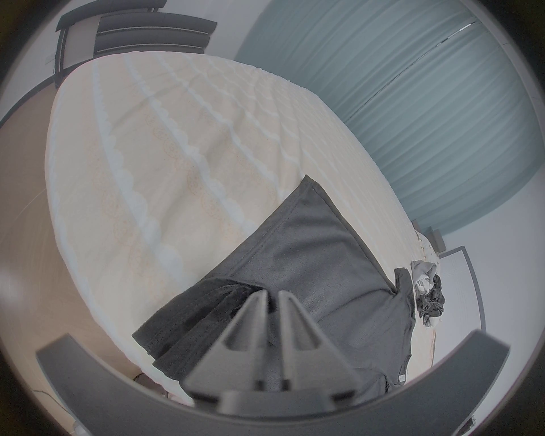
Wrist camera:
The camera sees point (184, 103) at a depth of 170 millimeters.
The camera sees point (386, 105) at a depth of 929 millimeters.
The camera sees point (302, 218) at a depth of 185 millimeters.
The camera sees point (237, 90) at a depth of 274 millimeters.
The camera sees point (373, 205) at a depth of 440 millimeters.
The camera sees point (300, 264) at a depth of 155 millimeters.
